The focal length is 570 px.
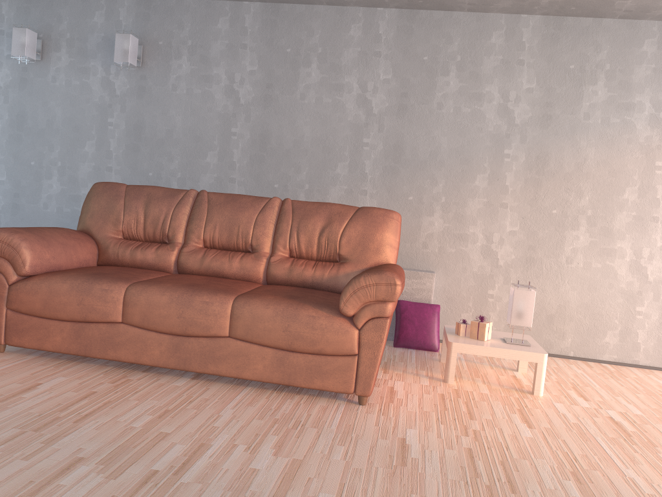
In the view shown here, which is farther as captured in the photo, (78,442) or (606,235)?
(606,235)

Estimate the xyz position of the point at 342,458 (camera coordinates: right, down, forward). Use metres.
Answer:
(0.04, 0.78, 2.13)

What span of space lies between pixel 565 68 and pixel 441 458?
314 centimetres

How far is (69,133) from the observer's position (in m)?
4.74

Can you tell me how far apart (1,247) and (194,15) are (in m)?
2.51

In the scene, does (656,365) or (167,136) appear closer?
(656,365)

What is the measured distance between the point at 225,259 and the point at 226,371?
81 cm

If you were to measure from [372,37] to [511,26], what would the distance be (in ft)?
3.34

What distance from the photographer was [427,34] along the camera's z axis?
4.28 metres

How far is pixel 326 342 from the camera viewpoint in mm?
2704

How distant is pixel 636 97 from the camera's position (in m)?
4.09

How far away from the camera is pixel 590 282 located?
420 centimetres

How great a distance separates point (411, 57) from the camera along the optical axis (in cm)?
431

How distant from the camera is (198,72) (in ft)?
14.9

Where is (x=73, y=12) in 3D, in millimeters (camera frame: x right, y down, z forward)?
(-2106, -1927, 4687)

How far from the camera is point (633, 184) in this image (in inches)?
162

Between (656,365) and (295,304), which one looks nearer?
(295,304)

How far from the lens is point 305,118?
14.6ft

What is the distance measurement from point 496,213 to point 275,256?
1805mm

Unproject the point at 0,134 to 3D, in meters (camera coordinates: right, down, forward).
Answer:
(-2.78, -0.96, 4.83)

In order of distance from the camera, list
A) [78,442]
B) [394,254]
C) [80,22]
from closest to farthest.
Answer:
[78,442] < [394,254] < [80,22]

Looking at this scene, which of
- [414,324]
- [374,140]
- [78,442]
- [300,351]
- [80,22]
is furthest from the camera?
[80,22]

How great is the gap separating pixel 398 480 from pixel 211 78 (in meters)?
3.54
